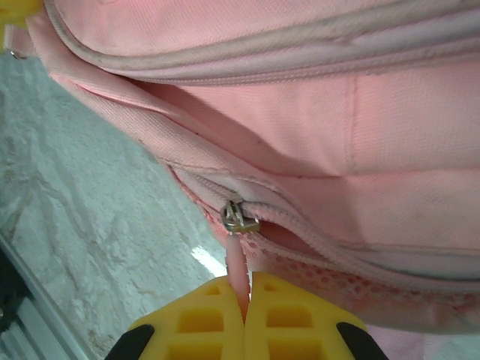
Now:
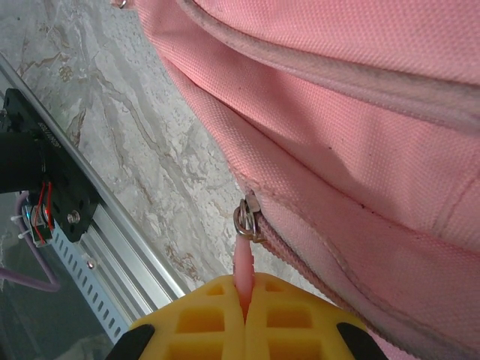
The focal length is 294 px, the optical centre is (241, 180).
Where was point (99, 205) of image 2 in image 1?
[26, 299]
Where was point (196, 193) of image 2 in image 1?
[118, 275]
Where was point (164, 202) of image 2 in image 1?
[89, 286]
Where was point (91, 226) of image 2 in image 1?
[14, 323]
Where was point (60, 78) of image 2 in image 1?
[3, 180]
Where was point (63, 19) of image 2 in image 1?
[13, 132]
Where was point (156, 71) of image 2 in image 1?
[88, 173]
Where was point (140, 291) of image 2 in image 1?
out of view
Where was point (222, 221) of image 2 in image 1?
[139, 298]
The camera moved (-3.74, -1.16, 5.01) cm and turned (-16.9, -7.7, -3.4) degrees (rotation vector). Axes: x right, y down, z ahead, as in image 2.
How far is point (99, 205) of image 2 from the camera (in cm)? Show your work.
Match in image 1: (26, 299)
Lens distortion: small
Corrected for the turn = (26, 299) rotated by (16.9, 7.7, 3.4) degrees = (89, 191)
Parallax in y = 191 - 205 = -14 px
Pixels from centre = 191 - 180 = 11 px
Depth = (focal length * move down - pixels from centre * move ahead) / parallax = (294 * (-1.16) - 11 * 5.01) / (-14) = (-341.04 - 55.11) / (-14) = -396.15 / (-14) = 28.3 cm
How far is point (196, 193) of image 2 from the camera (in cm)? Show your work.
Match in image 1: (118, 275)
Lens distortion: small
Corrected for the turn = (118, 275) rotated by (16.9, 7.7, 3.4) degrees = (164, 177)
Parallax in x = 164 - 196 = -32 px
Pixels from centre = 164 - 241 = -77 px
Depth = (focal length * move right - pixels from centre * move ahead) / parallax = (294 * (-3.74) - (-77) * 5.01) / (-32) = (-1099.56 - (-385.77)) / (-32) = -713.79 / (-32) = 22.3 cm
